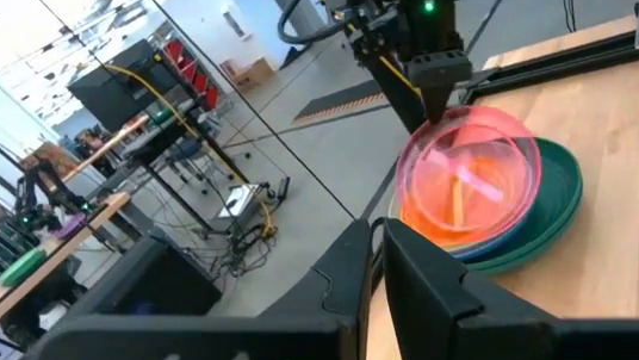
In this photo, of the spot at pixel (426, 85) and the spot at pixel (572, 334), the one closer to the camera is the spot at pixel (572, 334).
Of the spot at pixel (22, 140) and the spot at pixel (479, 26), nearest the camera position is the spot at pixel (479, 26).
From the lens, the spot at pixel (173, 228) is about 3.89 m away.
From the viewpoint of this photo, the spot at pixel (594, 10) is 2.77 m away.
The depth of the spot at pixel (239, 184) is 3.86 m.
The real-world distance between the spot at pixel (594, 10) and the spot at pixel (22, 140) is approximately 5.87 m.
